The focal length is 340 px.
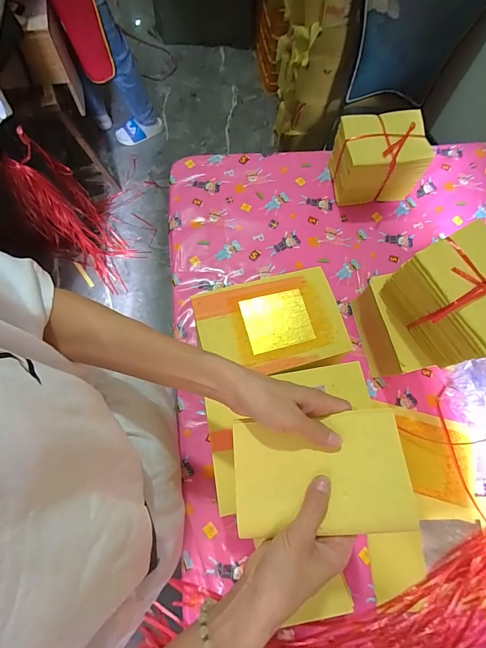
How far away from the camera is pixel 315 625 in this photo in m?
0.519

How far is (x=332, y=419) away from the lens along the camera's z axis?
1.116 ft

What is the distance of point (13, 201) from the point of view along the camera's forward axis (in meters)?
1.283

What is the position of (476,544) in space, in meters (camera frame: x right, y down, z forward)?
(0.388, 0.366, 0.559)

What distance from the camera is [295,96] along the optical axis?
1.408m

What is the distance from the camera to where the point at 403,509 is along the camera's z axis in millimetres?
297

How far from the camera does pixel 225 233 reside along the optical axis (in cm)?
72.4

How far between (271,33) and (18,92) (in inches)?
41.82

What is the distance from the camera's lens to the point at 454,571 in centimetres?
54.4

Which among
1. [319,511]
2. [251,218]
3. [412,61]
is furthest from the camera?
[412,61]

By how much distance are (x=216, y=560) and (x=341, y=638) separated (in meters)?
0.219

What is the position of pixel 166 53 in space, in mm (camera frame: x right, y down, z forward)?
(-420, -1482, 1842)

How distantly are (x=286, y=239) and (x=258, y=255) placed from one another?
7.2 centimetres

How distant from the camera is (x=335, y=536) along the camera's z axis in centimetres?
30.9

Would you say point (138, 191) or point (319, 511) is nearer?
point (319, 511)

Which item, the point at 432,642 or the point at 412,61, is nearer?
the point at 432,642

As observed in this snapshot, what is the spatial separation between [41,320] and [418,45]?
1.398m

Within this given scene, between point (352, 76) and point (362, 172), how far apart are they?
30.89 inches

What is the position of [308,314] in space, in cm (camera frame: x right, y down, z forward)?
(10.9, -1.6, 55.6)

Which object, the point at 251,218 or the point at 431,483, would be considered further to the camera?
the point at 251,218

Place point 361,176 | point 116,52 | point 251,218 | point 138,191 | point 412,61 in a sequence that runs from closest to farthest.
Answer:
point 361,176, point 251,218, point 412,61, point 116,52, point 138,191

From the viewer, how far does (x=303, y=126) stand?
149.5cm

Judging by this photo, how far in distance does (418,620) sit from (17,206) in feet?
5.427
